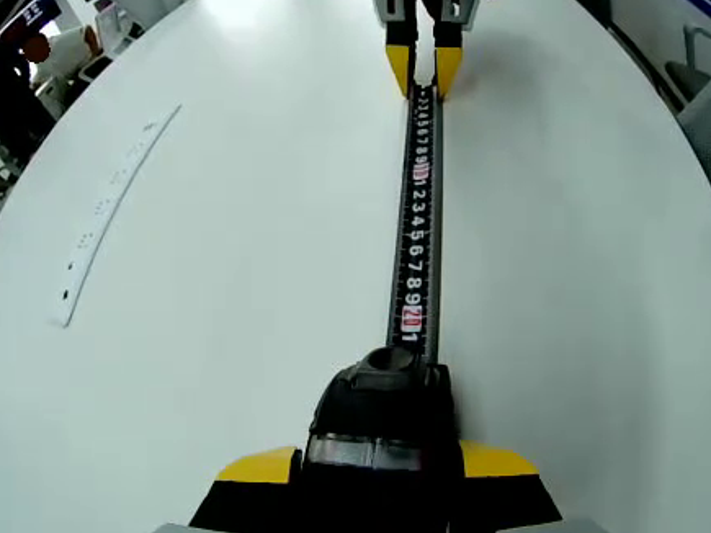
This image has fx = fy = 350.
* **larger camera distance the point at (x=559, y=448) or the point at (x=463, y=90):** point at (x=463, y=90)
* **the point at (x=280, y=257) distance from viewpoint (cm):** 22
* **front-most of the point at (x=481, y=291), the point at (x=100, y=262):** point at (x=481, y=291)
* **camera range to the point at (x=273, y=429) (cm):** 17
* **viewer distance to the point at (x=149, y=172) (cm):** 33
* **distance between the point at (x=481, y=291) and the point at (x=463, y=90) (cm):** 19
